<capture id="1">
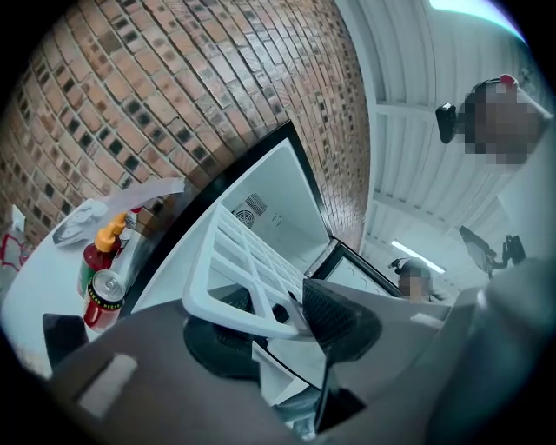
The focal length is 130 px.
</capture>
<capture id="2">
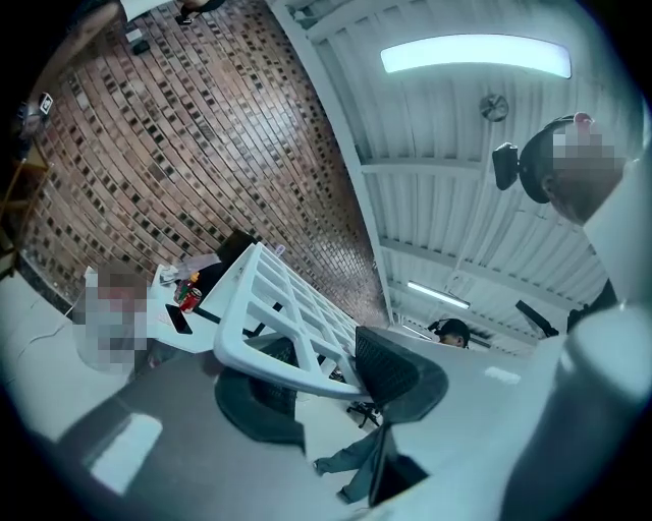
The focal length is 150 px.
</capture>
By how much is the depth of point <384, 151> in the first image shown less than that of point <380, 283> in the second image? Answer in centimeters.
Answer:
201.8 centimetres
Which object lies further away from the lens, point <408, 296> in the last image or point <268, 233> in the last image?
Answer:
Point <408, 296> in the last image
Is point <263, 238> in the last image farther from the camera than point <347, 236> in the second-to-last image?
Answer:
No
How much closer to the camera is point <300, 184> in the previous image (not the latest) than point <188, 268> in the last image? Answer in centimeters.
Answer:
38.8 centimetres
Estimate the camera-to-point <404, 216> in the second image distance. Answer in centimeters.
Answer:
216.2 centimetres
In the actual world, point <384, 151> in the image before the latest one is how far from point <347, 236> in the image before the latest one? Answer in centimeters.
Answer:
136.7 centimetres
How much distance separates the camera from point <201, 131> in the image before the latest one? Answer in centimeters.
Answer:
35.2 centimetres
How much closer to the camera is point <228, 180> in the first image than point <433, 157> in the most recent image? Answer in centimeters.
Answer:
108.0 centimetres
